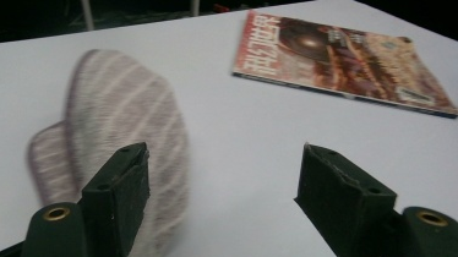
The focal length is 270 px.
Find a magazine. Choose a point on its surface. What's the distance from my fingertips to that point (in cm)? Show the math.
Where the fingertips would meet: at (221, 164), depth: about 11.4 cm
Magazine: at (343, 55), depth: about 37.5 cm
Forward = object depth - fingertip depth = 37.5 - 11.4 = 26.1 cm
Right of the fingertips: about 19.6 cm
Down from the fingertips: about -13.8 cm
Distance = sqrt(forward^2 + right^2 + down^2) = sqrt(26.1^2 + 19.6^2 + (-13.8)^2) = 35.4 cm
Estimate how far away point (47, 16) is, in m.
1.494
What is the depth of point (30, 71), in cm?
29.6
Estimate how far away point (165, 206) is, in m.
0.161
